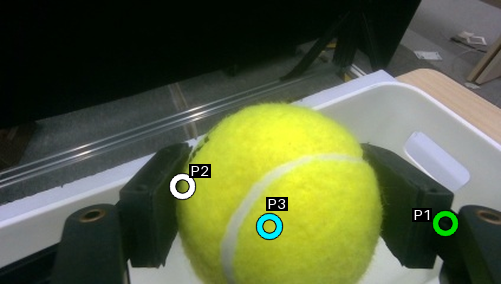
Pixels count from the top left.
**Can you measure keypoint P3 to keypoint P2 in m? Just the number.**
0.031

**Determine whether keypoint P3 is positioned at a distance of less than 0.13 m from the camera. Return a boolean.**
true

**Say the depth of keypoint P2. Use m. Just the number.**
0.079

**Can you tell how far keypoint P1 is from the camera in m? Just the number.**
0.067

